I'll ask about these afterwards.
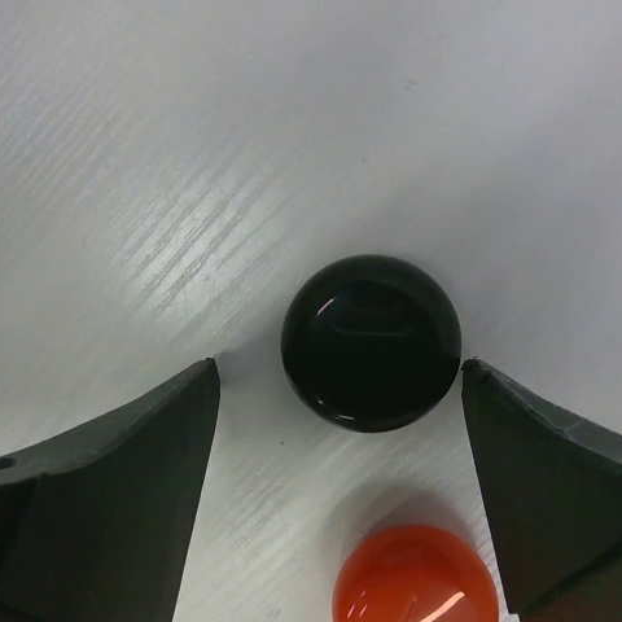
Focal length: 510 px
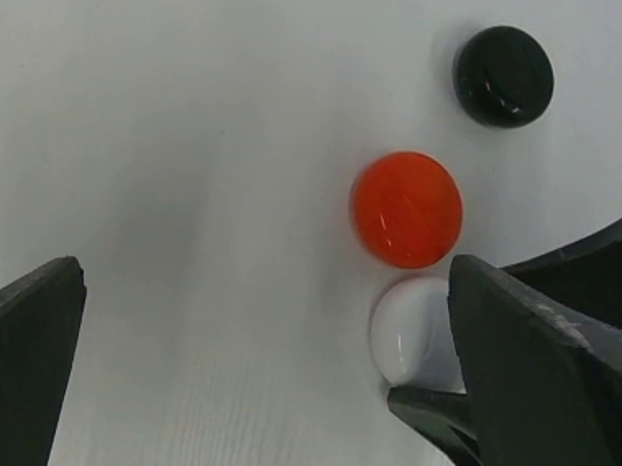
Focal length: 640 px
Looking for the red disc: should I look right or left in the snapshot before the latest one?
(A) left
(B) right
(B) right
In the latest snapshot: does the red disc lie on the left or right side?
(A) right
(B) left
(A) right
